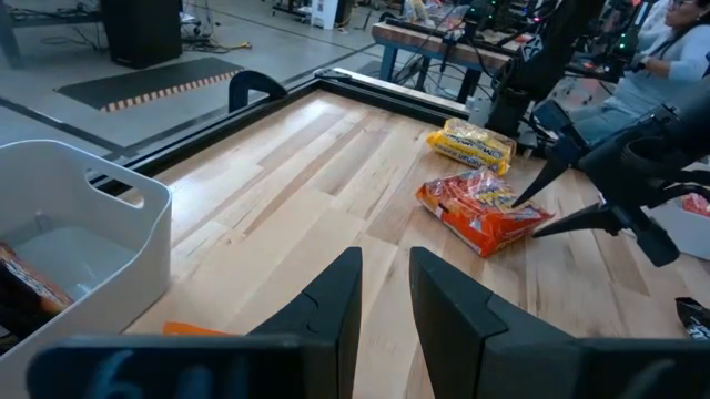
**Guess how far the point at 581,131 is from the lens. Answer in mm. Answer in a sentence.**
The point at 581,131 has a depth from the camera of 357mm.

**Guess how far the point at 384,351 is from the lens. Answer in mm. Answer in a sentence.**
The point at 384,351 has a depth from the camera of 269mm.

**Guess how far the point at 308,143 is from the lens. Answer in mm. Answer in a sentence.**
The point at 308,143 has a depth from the camera of 529mm.

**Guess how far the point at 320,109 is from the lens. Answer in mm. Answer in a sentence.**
The point at 320,109 has a depth from the camera of 648mm.

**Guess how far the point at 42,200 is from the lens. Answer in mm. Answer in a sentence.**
The point at 42,200 has a depth from the camera of 289mm.

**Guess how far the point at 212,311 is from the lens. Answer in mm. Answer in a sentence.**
The point at 212,311 has a depth from the camera of 270mm.

